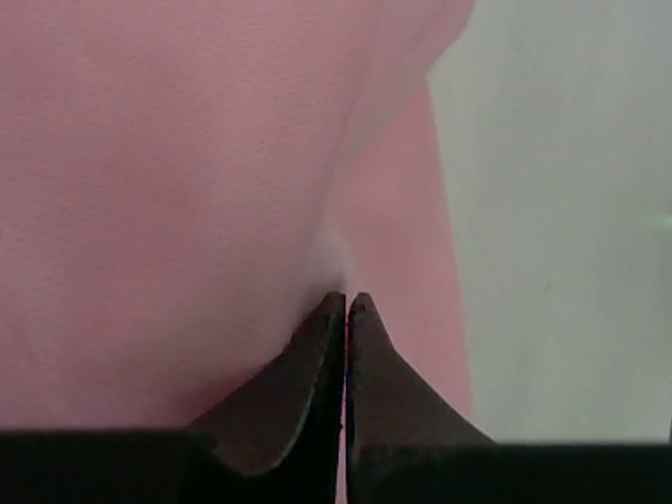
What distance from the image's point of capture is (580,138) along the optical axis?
261 millimetres

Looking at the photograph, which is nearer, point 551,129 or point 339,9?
point 339,9

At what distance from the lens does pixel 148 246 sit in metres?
0.111

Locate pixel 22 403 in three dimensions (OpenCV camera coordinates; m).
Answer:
(-0.043, 0.021, 0.100)

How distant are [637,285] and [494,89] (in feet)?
0.501

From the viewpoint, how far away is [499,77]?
213 mm

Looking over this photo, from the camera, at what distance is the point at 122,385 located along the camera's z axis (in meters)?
0.110

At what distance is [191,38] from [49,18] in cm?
2.5

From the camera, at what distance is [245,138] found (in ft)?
0.412

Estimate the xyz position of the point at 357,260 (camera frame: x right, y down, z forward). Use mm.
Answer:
(5, 2, 155)

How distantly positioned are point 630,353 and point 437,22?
196 mm

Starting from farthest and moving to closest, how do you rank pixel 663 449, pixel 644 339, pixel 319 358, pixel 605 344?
pixel 644 339 > pixel 605 344 > pixel 319 358 > pixel 663 449

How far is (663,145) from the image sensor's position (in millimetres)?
344

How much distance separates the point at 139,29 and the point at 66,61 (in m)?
0.014

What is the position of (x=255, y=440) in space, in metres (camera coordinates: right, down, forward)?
(-0.009, 0.020, 0.076)

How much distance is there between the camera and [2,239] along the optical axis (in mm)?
94

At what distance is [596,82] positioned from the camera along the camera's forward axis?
27.3 cm

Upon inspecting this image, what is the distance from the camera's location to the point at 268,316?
0.432 ft

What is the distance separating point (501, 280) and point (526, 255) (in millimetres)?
19

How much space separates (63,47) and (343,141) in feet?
0.214

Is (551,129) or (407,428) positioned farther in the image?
(551,129)

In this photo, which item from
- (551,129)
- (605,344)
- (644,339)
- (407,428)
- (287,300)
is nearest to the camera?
(407,428)

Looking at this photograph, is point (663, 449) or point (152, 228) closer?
point (663, 449)
